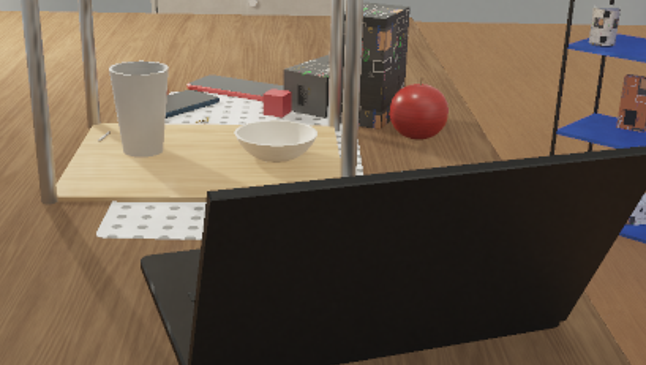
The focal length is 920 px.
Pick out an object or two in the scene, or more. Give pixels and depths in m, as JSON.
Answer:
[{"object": "cup", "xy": [141, 106], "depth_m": 1.091}, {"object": "block", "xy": [277, 103], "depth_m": 1.304}, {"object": "laptop", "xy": [390, 261], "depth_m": 0.624}]

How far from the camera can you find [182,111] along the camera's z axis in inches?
51.61

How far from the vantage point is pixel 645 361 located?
2.080 m

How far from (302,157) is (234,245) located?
22.77 inches

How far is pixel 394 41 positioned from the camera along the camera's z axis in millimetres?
1259

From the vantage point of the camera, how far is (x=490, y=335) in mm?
744

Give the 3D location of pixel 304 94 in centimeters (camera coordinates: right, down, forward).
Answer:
(-2.7, -12.5, 131.6)

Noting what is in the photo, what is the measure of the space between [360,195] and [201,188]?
1.611 ft

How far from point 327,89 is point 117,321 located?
0.617 metres

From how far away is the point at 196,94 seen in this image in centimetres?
138.2

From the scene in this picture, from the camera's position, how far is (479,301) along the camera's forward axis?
0.699 m

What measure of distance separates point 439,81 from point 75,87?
1.908 ft

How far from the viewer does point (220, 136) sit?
1.202m

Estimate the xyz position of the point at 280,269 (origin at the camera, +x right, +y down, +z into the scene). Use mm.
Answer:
(-28, 56, 593)

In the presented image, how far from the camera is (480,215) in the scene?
61.6 cm
